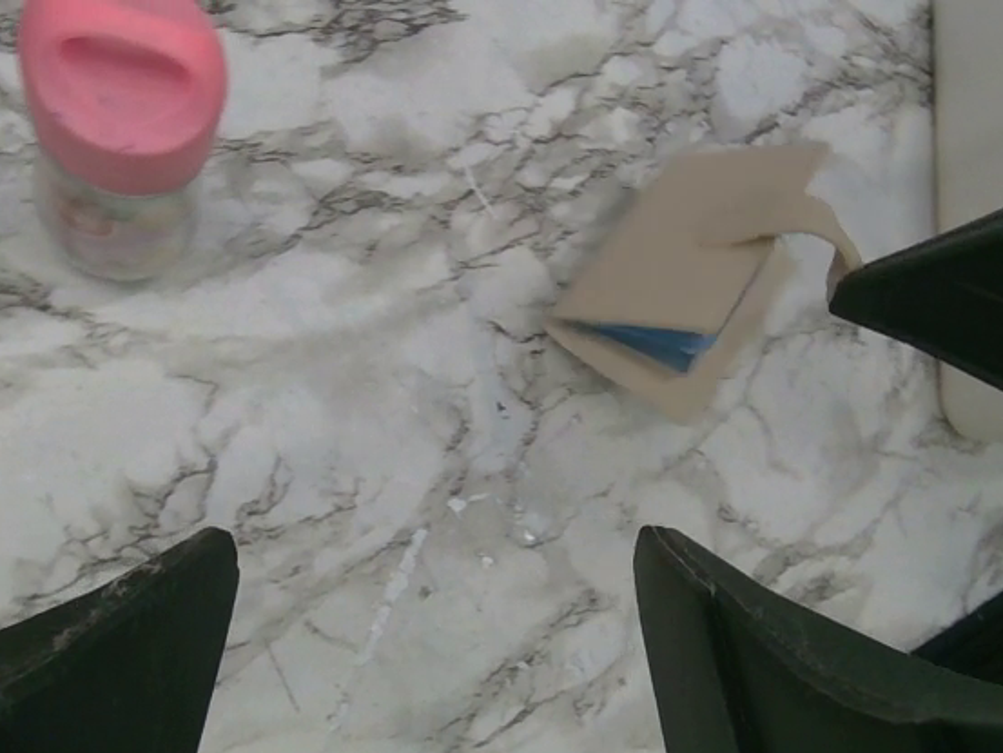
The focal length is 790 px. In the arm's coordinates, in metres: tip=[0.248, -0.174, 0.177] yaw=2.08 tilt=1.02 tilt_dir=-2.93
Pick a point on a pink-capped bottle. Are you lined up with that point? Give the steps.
Pink-capped bottle: at (122, 136)
Where the gripper would land, going straight down: (263, 524)
Gap right in the image ≈ -0.057 m
Gap up in the image ≈ 0.085 m
Image right, in the arm's axes = (cos(yaw), sin(yaw)) = (cos(2.08), sin(2.08)) = (-0.487, 0.873)
Image up, in the arm's axes = (-sin(yaw), cos(yaw)) = (-0.873, -0.487)
Move = gap right × image right + gap up × image up = -0.057 × (-0.487, 0.873) + 0.085 × (-0.873, -0.487) = (-0.046, -0.091) m
New position = tip + move = (0.248, -0.174) + (-0.046, -0.091) = (0.202, -0.265) m
Length of the move = √((-0.046)² + (-0.091)²) = 0.102 m
Lined up (within 0.02 m)? 0.102 ≥ 0.02, so no
